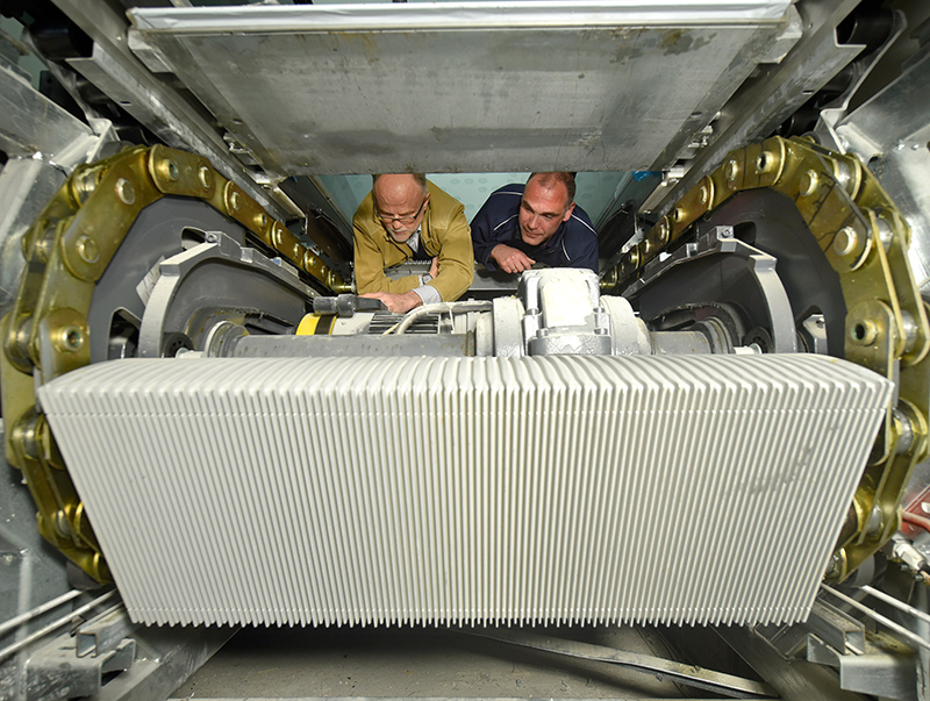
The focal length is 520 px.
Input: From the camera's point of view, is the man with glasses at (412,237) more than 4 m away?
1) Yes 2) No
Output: 2
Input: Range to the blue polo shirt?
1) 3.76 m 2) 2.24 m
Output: 2
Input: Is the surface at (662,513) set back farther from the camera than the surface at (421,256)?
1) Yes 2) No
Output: 2
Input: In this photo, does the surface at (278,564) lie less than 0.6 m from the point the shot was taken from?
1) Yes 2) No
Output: 2
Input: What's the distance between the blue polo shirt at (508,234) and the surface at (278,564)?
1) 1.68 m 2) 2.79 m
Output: 1
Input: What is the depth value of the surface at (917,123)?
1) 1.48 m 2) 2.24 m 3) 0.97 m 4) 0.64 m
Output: 3
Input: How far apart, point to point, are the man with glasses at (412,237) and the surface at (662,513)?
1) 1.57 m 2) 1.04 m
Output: 1
